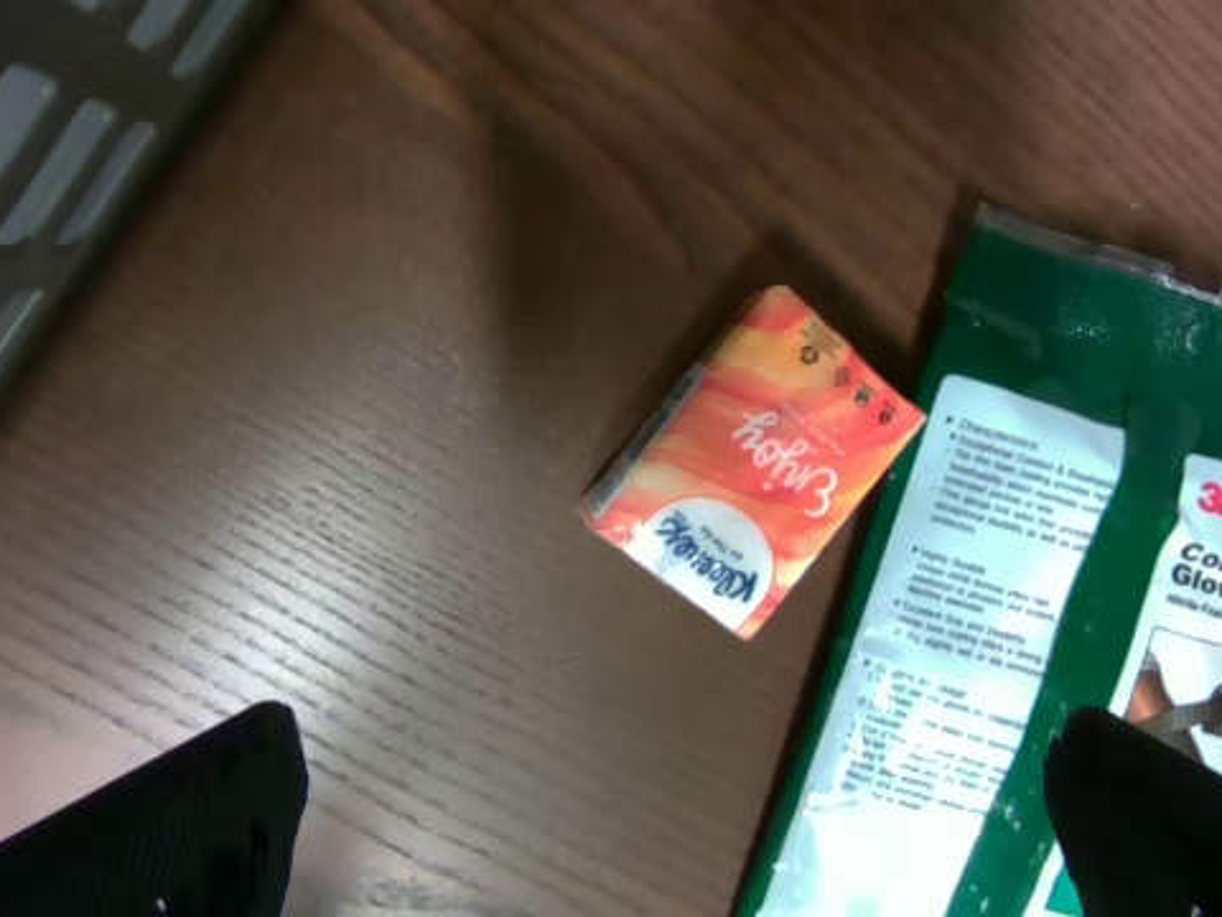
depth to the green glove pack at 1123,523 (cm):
21.8
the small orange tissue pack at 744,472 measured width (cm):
7.3
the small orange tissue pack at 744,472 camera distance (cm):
20.2
